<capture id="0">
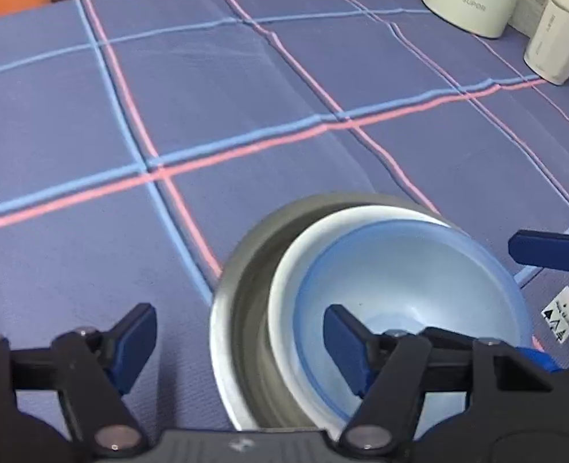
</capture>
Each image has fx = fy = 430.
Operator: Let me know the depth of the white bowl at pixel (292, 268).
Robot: 16 cm
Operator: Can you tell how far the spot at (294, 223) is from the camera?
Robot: 18 cm
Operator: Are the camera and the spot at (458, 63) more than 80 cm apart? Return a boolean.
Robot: false
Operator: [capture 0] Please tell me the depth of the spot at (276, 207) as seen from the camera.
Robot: 24 cm
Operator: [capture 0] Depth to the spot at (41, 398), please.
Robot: 15 cm
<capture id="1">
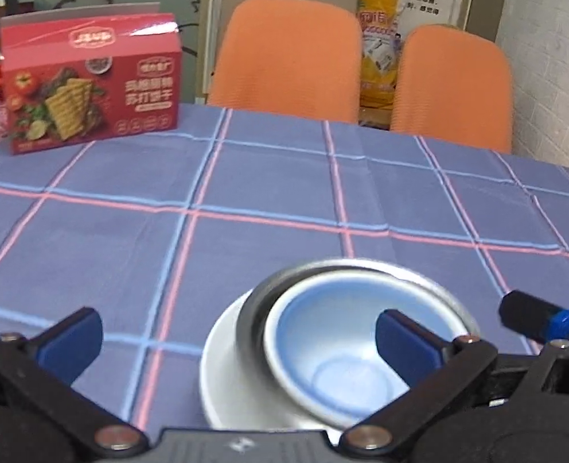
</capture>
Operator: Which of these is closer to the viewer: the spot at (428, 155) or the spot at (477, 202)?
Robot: the spot at (477, 202)
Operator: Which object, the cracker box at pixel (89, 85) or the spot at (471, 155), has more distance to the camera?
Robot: the spot at (471, 155)
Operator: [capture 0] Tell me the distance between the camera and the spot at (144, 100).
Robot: 28 cm
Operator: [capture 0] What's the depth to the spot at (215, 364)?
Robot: 14 cm
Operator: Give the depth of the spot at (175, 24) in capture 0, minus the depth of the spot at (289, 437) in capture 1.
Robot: 29 cm
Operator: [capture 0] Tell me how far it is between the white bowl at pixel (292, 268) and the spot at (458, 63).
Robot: 37 cm
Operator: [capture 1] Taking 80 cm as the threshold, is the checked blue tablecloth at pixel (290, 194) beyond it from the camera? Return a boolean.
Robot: false
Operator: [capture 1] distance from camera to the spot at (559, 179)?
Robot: 62 cm
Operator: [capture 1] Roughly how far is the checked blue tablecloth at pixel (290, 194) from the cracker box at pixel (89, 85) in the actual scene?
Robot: 27 cm
